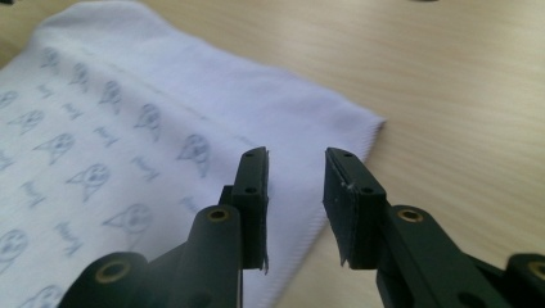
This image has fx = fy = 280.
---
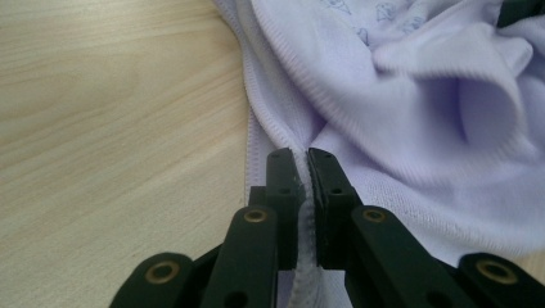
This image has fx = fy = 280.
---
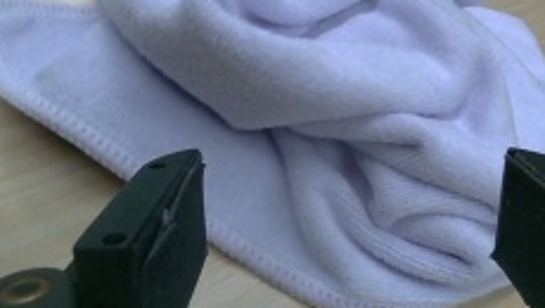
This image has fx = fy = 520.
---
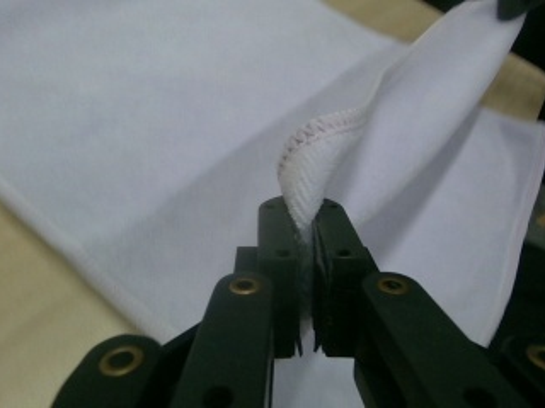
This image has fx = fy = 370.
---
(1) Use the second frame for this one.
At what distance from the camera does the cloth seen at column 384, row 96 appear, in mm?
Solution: 147
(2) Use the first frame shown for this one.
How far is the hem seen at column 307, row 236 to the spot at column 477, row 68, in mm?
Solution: 194
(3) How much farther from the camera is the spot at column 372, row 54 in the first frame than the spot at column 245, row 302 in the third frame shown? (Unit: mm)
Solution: 88
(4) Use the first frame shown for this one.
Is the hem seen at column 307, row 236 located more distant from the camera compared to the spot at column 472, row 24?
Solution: no
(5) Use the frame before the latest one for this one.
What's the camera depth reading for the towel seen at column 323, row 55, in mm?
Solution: 158
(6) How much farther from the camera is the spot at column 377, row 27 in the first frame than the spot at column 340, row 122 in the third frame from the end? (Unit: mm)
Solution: 137
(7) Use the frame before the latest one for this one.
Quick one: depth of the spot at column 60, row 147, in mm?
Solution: 174
